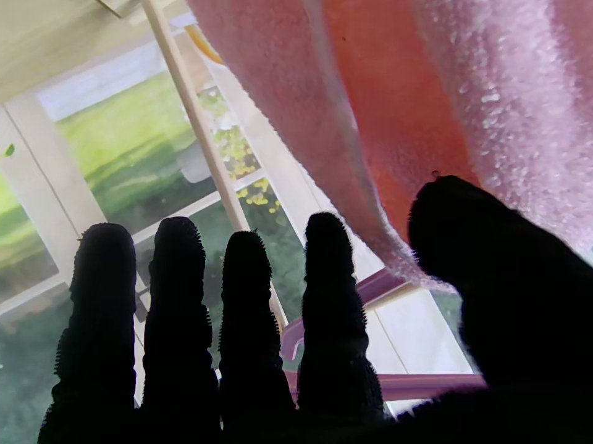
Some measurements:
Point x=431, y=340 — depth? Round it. 19 in.
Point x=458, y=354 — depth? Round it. 20 in.
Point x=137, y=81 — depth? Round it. 17 in.
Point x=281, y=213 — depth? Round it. 18 in.
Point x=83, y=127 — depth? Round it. 16 in.
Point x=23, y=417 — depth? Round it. 16 in.
